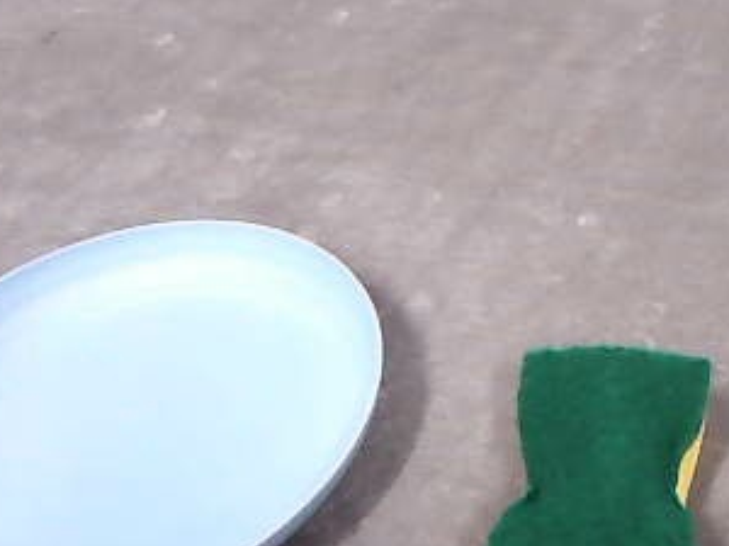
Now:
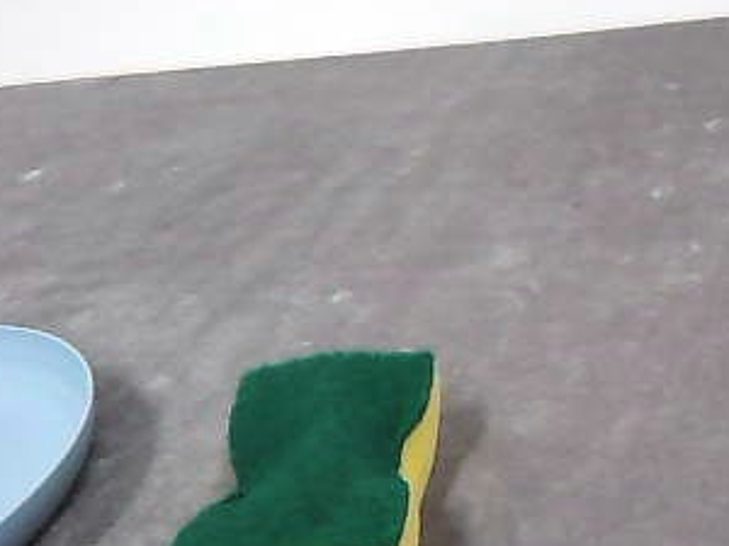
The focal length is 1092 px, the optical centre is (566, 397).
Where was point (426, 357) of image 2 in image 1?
[703, 362]
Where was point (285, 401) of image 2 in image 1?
[574, 399]
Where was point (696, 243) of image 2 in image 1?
out of view
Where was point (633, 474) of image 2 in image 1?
out of view
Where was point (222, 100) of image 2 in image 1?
out of view
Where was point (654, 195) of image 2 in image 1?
out of view
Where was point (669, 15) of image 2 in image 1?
out of view
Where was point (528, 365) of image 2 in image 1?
out of view
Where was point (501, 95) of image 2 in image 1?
out of view
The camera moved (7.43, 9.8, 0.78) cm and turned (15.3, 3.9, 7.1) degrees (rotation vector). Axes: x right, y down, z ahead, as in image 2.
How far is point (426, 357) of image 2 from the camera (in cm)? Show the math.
Same point in image 1: (703, 362)
Lens distortion: small
With the camera's turn undone = (703, 362) rotated by (-15.3, -3.9, -7.1) degrees = (643, 644)
Parallax in y = 644 - 357 = 287 px
Pixels from centre = 644 - 397 = 247 px
Depth = (focal length * move down - pixels from centre * move ahead) / parallax = (1092 * 9.8 - 247 * 0.78) / 287 = (10701.6 - 192.66) / 287 = 10508.94 / 287 = 36.6 cm
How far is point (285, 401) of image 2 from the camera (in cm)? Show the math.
Same point in image 1: (574, 399)
Lens distortion: small
With the camera's turn undone = (574, 399) rotated by (-15.3, -3.9, -7.1) degrees = (517, 701)
Parallax in y = 701 - 401 = 300 px
Pixels from centre = 701 - 397 = 304 px
Depth = (focal length * move down - pixels from centre * move ahead) / parallax = (1092 * 9.8 - 304 * 0.78) / 300 = (10701.6 - 237.12) / 300 = 10464.48 / 300 = 34.9 cm
